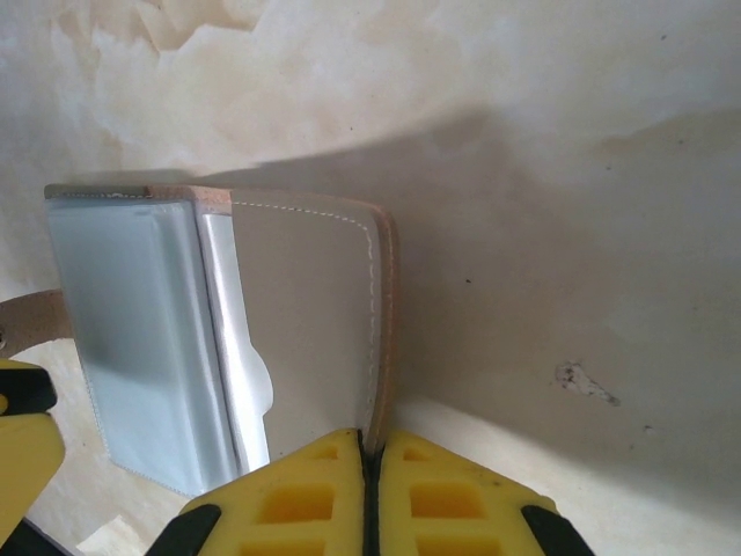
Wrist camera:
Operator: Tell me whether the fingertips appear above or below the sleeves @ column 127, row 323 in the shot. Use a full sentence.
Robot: The fingertips appear below the sleeves @ column 127, row 323 in the shot.
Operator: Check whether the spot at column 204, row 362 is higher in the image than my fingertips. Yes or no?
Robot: Yes.
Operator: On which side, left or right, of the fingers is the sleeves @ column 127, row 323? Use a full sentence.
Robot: To grasp the sleeves @ column 127, row 323, the jaws have to slide left.
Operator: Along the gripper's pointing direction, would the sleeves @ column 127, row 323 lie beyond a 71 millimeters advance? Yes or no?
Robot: No.
